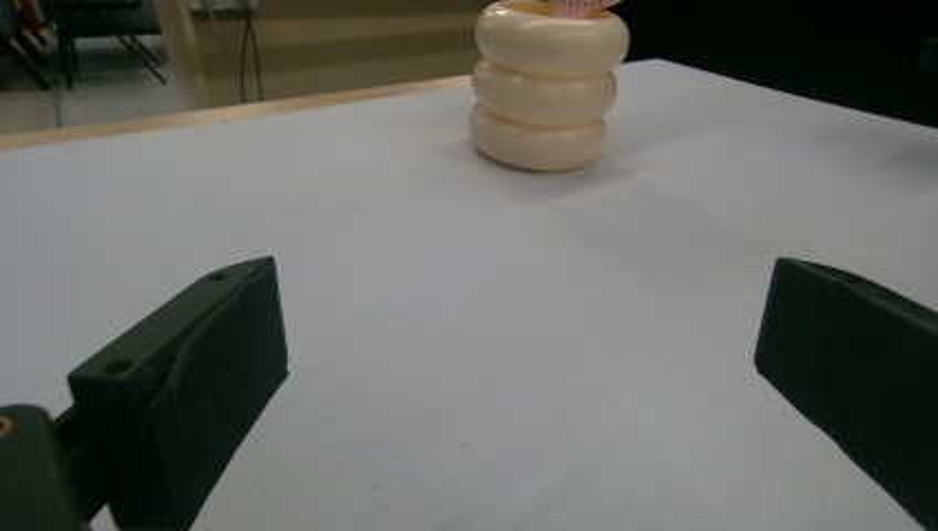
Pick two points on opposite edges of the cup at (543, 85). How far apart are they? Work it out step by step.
True span ~ 9.7 cm
Edges: (471, 79), (615, 92)
Span in pixels = sqrt((615 - 471)**2 + (92 - 79)**2) = 145 px
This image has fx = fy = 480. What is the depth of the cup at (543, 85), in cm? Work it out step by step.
Depth = focal length * true span / span in pixels = 480 * 9.7 / 145 = 32.1 cm
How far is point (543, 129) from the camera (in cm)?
32.0
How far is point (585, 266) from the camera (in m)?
0.25
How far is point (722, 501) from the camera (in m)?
0.15
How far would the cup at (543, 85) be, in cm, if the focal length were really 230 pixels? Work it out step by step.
Depth = focal length * true span / span in pixels = 230 * 9.7 / 145 = 15.4 cm
